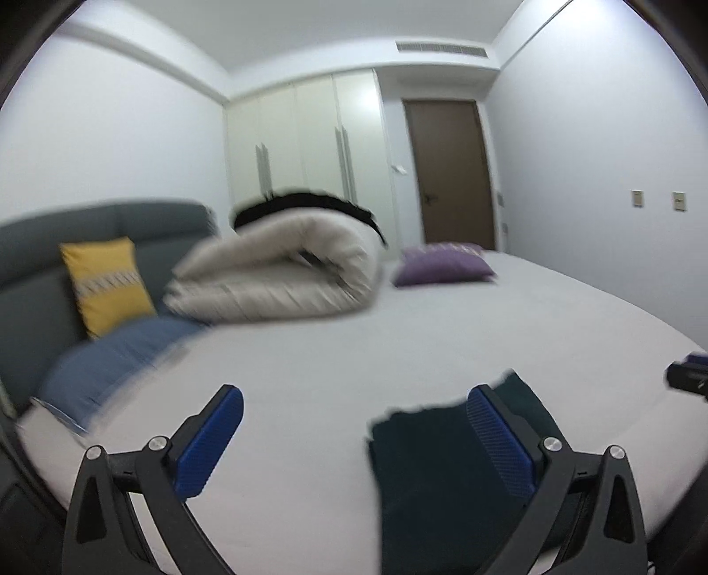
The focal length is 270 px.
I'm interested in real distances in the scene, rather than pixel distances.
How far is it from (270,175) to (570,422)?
2918 mm

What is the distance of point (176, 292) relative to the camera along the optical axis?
1.049 metres

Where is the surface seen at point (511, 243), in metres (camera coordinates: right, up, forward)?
(1.824, 0.715, 2.712)

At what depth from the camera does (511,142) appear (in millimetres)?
2116

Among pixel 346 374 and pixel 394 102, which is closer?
pixel 346 374

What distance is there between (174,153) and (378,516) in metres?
2.537

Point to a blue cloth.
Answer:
(115, 354)

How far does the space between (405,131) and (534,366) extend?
3.087 metres

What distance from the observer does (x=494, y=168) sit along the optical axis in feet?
8.622

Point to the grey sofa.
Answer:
(36, 248)

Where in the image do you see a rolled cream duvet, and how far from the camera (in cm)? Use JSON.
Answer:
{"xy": [283, 274], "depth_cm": 96.7}

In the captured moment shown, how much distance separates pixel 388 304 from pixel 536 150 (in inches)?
87.70

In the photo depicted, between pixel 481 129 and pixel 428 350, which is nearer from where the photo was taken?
pixel 428 350

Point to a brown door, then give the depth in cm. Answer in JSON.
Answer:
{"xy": [452, 173], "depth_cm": 272.4}

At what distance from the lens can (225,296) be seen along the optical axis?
947 mm

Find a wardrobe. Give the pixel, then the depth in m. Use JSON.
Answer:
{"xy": [310, 146], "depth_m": 2.379}

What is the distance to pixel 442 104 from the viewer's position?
2.464 m

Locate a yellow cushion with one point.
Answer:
(106, 283)

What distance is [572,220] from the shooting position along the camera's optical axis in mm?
1545

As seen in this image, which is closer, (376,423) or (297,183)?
(376,423)

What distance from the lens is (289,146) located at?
7.811 feet

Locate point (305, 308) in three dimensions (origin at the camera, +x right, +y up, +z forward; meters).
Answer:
(-0.160, -0.010, 0.900)

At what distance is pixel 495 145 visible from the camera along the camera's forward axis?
247.4cm
